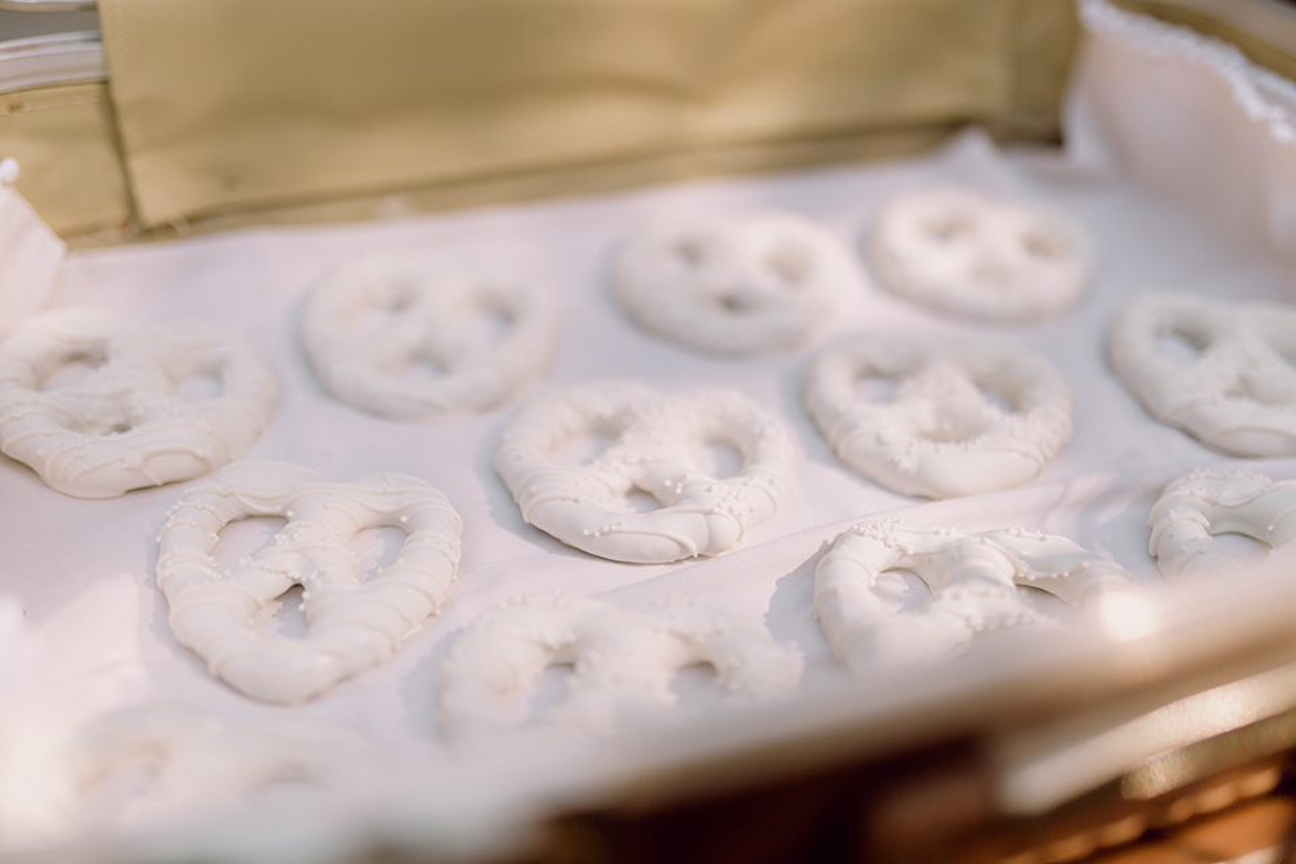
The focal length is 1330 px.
length (the pretzel seen at (601, 663)) (centimetres) = 7.4
